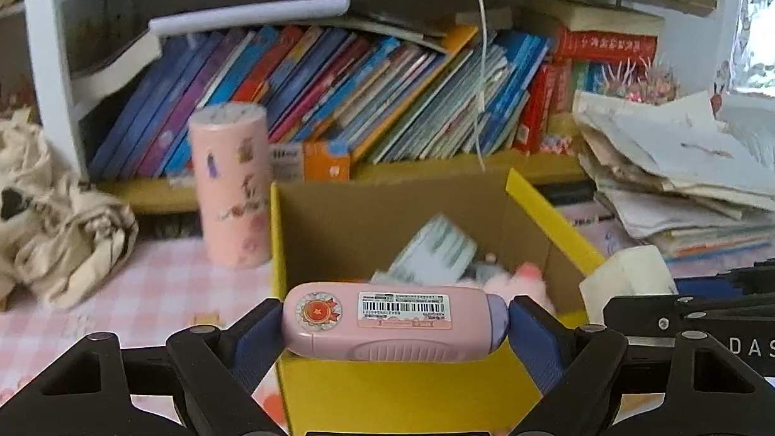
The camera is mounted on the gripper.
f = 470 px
**Where in the image can you see a yellow cardboard box?**
398,387

